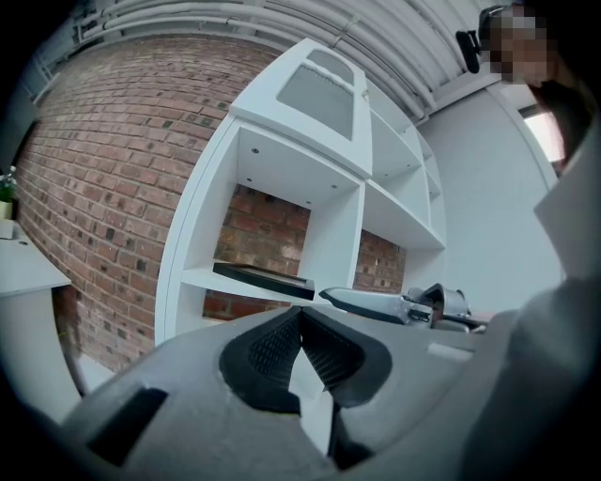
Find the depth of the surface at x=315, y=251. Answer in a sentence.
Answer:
The camera is 0.379 meters from the surface at x=315, y=251.
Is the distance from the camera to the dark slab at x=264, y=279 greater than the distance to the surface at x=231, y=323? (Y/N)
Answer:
Y
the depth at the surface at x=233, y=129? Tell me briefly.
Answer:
Maybe 0.178 meters.
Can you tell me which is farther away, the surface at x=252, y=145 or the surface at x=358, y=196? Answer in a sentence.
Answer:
I'd go with the surface at x=358, y=196.
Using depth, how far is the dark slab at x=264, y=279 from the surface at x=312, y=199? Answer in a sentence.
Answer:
I'd say 0.286 meters.
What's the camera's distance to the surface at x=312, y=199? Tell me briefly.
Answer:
0.396 meters from the camera.
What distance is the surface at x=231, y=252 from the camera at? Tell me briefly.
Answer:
Roughly 0.438 meters.
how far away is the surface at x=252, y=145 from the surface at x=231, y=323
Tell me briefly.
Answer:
0.270 meters
